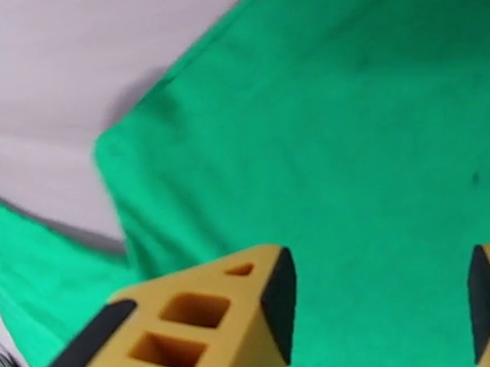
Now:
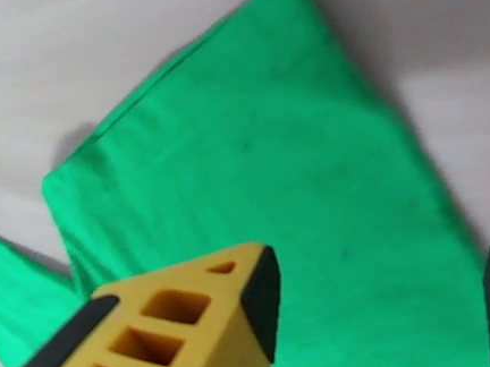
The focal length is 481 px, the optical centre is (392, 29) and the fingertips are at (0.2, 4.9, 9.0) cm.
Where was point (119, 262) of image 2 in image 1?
[188, 228]
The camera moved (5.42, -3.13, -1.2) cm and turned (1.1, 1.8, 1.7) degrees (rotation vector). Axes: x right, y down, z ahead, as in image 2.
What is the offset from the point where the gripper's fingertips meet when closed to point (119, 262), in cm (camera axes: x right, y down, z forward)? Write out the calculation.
In image 1: (188, 228)
Lens distortion: too large to triangulate
Depth by eye ≈ 15.9 cm
Right of the camera ≈ -11.7 cm
Down from the camera ≈ 10.0 cm
From the fingertips = (right, down, depth) - fingertips = (-11.7, 10.0, 15.9) - (0.2, 4.9, 9.0) = (-11.9, 5.1, 6.9) cm
Between the fingers? no
